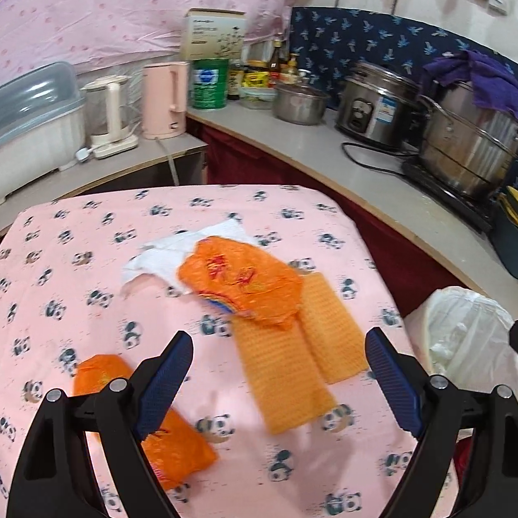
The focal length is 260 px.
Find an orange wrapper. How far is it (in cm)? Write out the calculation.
Location: (243, 279)
Opposite edges: (193, 252), (298, 309)
Size in pixels = √((298 − 193)² + (309 − 252)²) = 119 px
Real size ≈ 12.8 cm
Depth = focal length × real size ÷ size in pixels = 260 × 12.8 ÷ 119 = 28.0 cm
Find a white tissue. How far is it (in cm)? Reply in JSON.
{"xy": [162, 256], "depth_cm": 27.2}
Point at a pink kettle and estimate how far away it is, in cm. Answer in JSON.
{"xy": [164, 81], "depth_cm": 53.2}
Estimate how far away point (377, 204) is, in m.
0.45
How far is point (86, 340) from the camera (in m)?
0.22
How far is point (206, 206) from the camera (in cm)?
40.7
